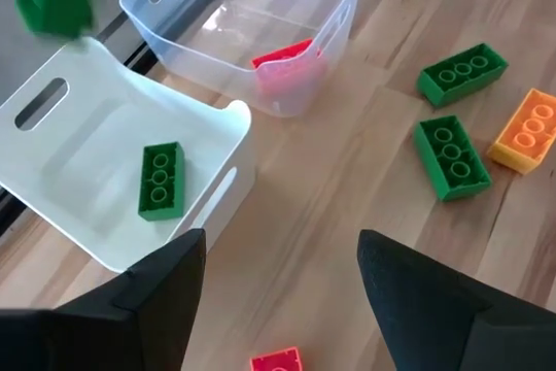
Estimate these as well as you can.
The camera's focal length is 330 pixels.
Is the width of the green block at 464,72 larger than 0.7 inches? Yes.
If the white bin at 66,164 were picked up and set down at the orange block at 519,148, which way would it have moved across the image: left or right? Right.
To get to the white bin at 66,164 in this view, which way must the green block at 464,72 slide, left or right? Left.
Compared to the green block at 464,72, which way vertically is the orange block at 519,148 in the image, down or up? Down.
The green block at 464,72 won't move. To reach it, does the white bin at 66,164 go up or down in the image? Up.
